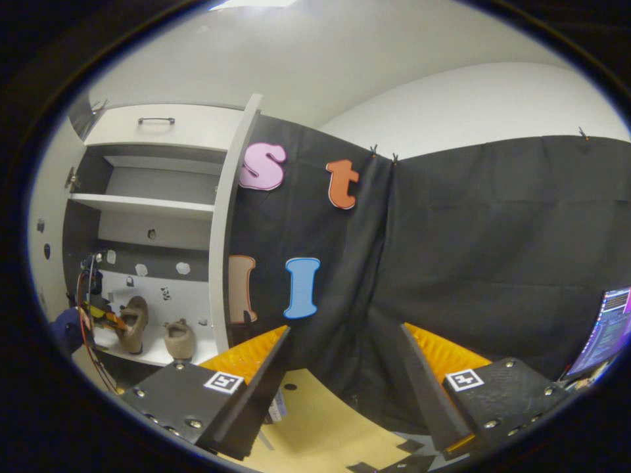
depth at the spot at pixel x=344, y=325 ... 0.976 m
depth at the spot at pixel x=251, y=196 ... 0.804 m
depth at the spot at pixel x=503, y=284 ... 0.524 m
depth at the spot at pixel x=379, y=341 ... 0.934 m
depth at the spot at pixel x=215, y=269 ... 0.204 m
depth at the spot at pixel x=501, y=276 ... 0.537 m
the spot at pixel x=321, y=108 observed depth ... 2.212 m
dist the spot at pixel x=344, y=325 to the spot at pixel x=321, y=108 ... 2.648 m
